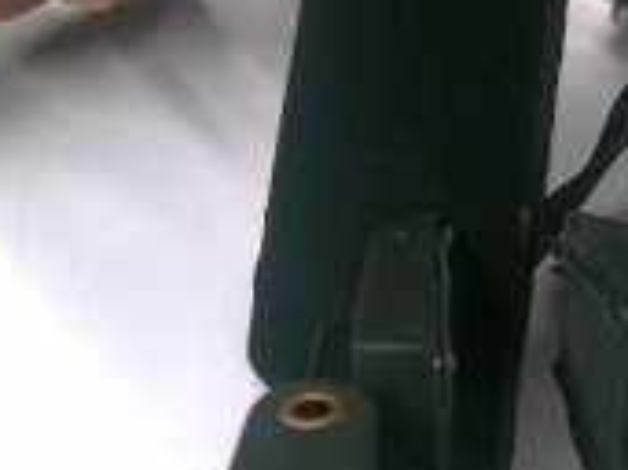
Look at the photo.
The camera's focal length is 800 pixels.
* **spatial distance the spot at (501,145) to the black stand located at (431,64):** 1.5cm.
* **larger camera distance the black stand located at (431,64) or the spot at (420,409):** The black stand located at (431,64).
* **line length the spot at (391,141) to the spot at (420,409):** 4.7cm.
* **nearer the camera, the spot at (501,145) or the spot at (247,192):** The spot at (501,145).
